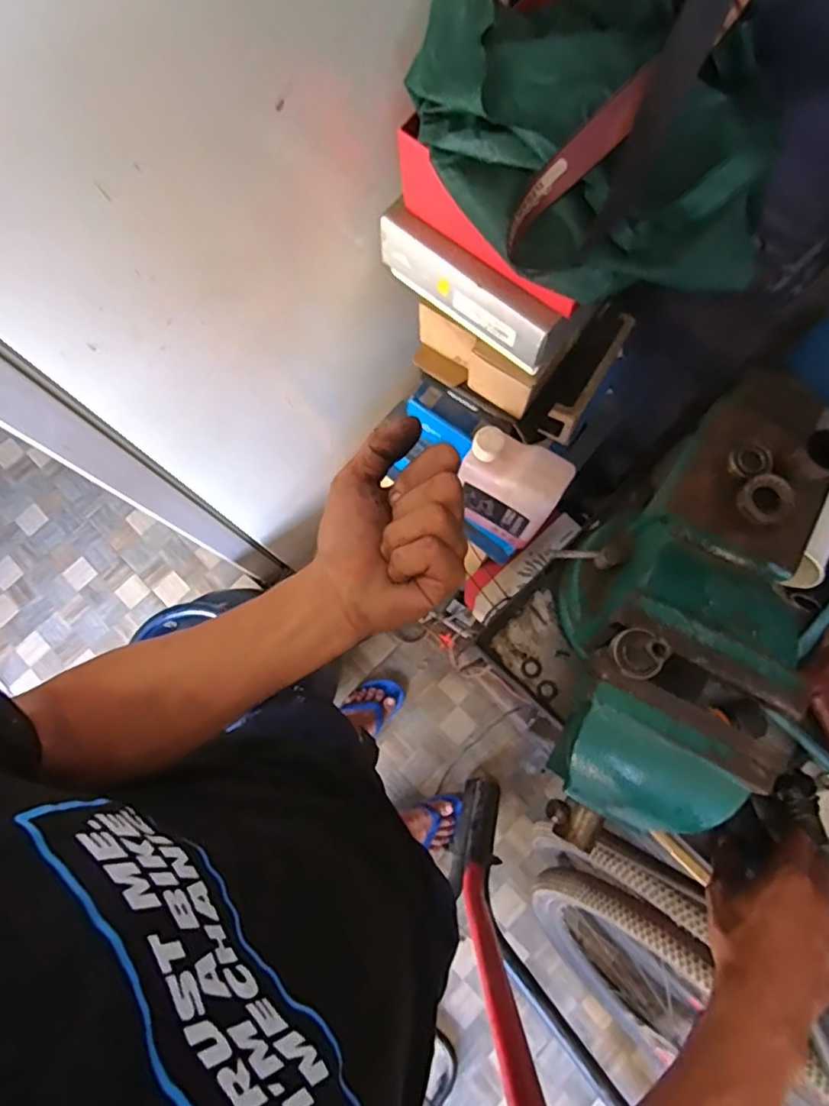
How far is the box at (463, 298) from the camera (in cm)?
59.1
